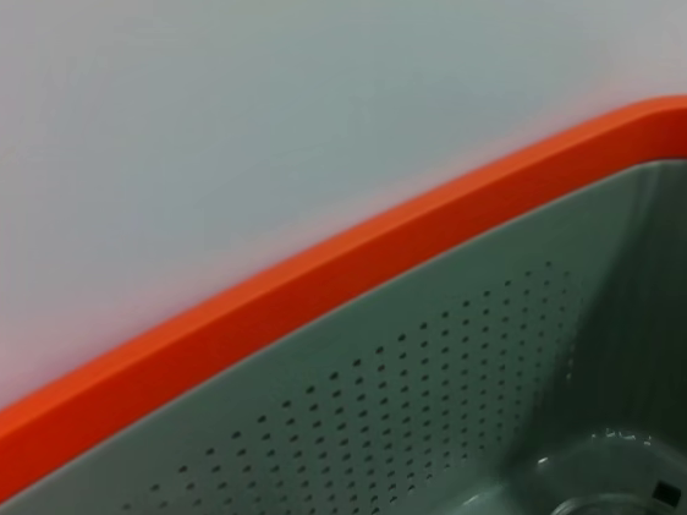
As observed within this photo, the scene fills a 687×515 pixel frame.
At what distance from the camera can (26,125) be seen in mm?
179

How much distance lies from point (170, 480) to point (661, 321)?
0.226 meters

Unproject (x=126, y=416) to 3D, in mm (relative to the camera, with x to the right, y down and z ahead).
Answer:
(-63, 46, 217)

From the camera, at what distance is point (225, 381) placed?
0.765 ft

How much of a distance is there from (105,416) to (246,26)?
0.115 m

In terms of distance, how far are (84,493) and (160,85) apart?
123 mm

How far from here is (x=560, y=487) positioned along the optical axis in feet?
1.224

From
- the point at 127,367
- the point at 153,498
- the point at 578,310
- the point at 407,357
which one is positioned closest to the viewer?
the point at 127,367

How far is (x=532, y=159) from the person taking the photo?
0.876ft

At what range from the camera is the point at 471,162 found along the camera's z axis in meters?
0.264

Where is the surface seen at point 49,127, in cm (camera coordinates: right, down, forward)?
(-7.1, -3.1, 18.2)

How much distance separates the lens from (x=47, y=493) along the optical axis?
0.213 metres

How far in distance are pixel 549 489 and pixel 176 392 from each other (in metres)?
0.227

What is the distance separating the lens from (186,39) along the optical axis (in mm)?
189

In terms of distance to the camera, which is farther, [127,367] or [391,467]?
[391,467]

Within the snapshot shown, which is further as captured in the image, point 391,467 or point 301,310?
point 391,467

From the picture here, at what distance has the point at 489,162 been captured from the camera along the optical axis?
26.8cm

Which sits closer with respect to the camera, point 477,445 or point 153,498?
point 153,498

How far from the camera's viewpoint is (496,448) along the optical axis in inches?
14.37

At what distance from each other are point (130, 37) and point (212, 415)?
0.387ft

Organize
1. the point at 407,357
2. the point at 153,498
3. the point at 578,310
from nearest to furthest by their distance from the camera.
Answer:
the point at 153,498 → the point at 407,357 → the point at 578,310

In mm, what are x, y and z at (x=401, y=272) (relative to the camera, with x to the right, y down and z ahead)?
(20, 5, 256)

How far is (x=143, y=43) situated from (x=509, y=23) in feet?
0.394
